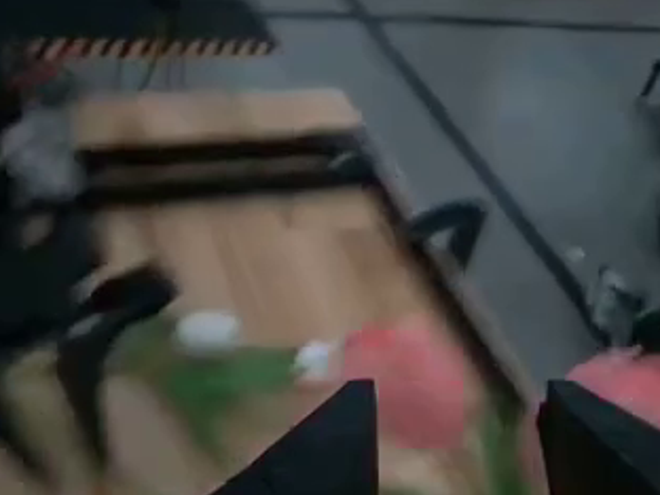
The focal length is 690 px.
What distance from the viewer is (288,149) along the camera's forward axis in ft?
2.417

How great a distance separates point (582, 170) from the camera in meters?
2.348

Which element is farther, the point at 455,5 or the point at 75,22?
the point at 455,5

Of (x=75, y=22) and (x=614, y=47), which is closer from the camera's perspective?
(x=75, y=22)

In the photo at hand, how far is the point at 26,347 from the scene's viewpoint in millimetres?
382

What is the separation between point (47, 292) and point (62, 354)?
0.047 m

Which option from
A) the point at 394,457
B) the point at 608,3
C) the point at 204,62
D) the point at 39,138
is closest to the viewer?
the point at 394,457

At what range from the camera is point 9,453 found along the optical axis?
1.233ft

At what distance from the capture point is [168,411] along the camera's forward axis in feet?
1.651

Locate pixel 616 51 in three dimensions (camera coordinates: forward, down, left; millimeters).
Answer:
(3116, -902, -1322)

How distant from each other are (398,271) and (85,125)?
0.341m

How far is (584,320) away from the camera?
181.0 centimetres

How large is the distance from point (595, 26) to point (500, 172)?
1502mm

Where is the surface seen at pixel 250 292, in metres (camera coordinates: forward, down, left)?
(0.600, 0.040, 0.066)

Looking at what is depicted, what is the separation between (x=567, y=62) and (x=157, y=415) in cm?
284.2

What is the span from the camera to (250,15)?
2706 millimetres

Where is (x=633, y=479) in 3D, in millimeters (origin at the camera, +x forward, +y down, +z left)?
(70, 25, -33)

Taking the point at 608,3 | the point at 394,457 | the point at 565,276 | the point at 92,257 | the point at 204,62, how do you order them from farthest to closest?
the point at 608,3 > the point at 204,62 > the point at 565,276 > the point at 394,457 > the point at 92,257

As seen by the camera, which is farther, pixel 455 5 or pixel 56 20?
pixel 455 5

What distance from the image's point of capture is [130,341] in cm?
53.9

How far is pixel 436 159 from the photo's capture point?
224.1cm

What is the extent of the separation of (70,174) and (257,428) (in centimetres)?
28.9

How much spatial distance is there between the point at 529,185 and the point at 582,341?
0.661 m
